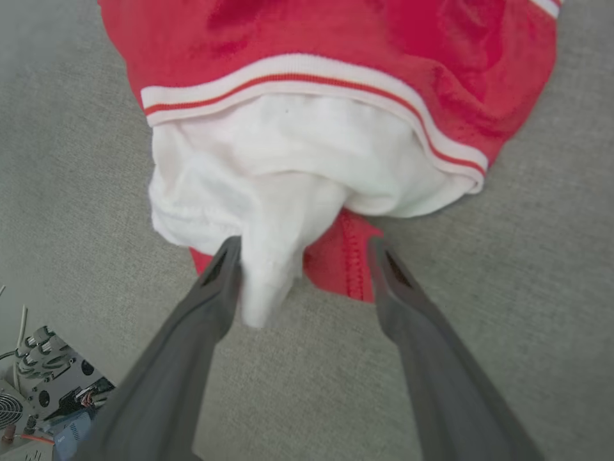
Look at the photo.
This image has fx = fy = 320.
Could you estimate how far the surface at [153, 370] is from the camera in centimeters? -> Somewhere near 6.4 cm.
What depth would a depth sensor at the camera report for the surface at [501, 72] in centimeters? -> Maybe 12.7 cm.
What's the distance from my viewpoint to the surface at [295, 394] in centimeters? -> The surface at [295, 394] sits about 15.8 cm away.
